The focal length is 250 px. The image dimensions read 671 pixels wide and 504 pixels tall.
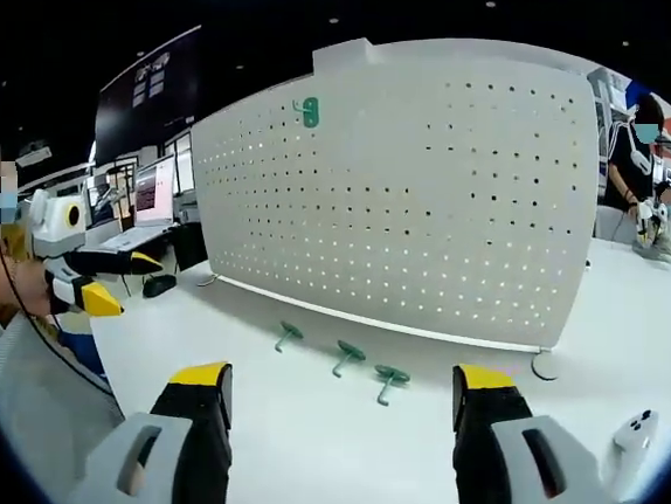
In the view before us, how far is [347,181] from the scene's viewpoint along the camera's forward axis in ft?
1.029

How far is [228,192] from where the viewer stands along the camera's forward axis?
1.440 ft

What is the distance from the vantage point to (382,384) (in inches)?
10.14

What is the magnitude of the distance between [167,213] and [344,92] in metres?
0.712

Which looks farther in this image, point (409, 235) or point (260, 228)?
point (260, 228)

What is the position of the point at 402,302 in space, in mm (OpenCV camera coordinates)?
(94, 71, 333)

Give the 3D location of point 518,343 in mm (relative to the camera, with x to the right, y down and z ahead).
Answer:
(257, 128, 260)

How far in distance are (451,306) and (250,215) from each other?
1.183ft

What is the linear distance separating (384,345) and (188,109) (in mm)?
752

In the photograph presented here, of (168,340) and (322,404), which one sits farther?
(168,340)

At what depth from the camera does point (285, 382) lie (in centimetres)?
26.7

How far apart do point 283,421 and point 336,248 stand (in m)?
0.241

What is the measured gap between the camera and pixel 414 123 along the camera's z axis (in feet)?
0.807

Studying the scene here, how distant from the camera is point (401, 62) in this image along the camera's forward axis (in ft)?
0.729

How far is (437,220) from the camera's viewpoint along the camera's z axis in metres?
0.272

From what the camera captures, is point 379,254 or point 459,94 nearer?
point 459,94

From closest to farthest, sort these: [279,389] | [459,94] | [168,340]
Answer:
[459,94] → [279,389] → [168,340]

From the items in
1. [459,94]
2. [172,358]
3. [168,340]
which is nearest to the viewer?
[459,94]

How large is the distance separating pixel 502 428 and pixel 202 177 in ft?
1.922

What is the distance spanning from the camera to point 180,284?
53.7 cm

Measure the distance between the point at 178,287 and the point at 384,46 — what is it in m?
3.133

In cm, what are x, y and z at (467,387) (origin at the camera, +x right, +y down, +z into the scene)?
(5.0, 5.2, 7.5)

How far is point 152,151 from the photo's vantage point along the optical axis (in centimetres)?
331.1
